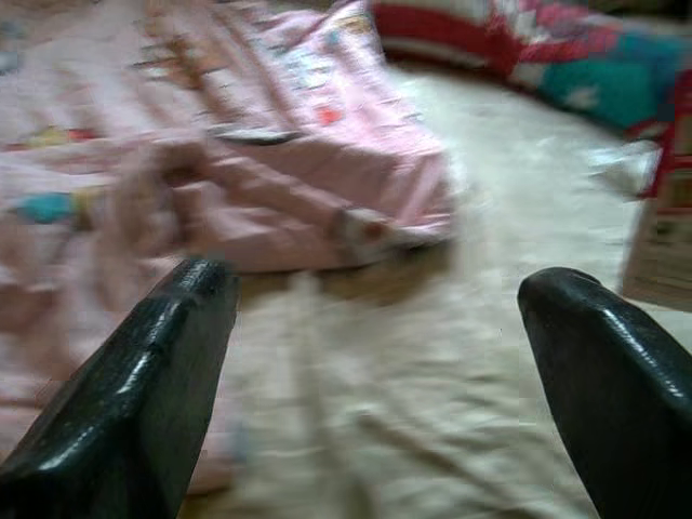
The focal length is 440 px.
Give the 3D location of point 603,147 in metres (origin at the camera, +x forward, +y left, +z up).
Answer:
(0.925, -0.553, 0.238)

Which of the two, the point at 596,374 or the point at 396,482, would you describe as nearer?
the point at 596,374

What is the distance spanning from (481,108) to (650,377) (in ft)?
3.25

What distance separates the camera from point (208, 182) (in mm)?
438

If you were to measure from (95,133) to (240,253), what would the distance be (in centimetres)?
30.4

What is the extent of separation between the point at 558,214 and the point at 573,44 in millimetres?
508

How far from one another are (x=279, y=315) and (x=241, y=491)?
0.539 ft

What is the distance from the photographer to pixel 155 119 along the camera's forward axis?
2.078ft

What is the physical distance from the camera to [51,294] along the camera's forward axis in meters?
0.33

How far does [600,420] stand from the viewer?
0.07 m

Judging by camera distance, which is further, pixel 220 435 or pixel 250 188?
pixel 250 188

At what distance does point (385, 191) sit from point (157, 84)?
0.46 meters

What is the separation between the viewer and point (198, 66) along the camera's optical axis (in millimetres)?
765

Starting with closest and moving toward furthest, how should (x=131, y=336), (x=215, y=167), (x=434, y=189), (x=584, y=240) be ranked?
(x=131, y=336)
(x=215, y=167)
(x=434, y=189)
(x=584, y=240)

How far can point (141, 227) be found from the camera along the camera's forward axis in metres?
0.38

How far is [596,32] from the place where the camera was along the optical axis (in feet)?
3.10

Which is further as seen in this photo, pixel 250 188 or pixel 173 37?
pixel 173 37

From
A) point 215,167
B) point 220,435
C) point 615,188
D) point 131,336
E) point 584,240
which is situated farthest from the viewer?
point 615,188

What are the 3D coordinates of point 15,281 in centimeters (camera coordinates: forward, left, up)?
(32.7, 25.2, -1.8)

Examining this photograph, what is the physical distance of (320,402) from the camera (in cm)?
36.3

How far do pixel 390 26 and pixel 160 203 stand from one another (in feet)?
2.87

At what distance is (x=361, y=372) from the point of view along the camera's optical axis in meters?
0.41

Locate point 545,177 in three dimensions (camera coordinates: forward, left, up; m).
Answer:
(0.790, -0.363, 0.147)
